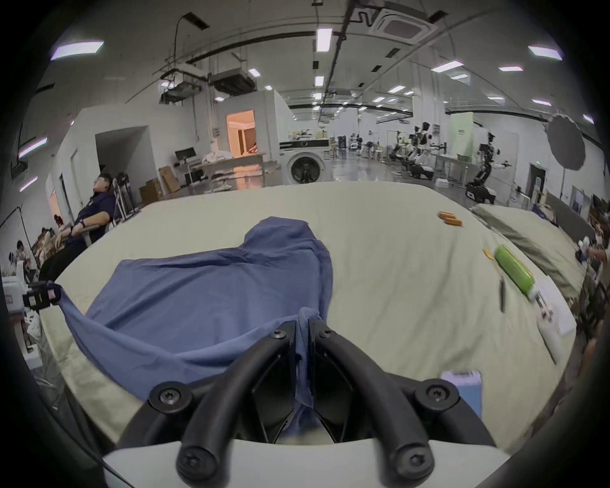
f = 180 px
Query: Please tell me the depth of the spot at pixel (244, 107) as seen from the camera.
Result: About 533.2 cm.
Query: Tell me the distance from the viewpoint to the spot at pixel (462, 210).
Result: About 61.8 cm.
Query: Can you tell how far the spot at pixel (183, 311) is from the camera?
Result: About 26.8 cm.
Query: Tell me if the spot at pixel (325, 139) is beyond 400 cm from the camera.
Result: Nope.
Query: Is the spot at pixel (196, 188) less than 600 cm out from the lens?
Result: Yep.
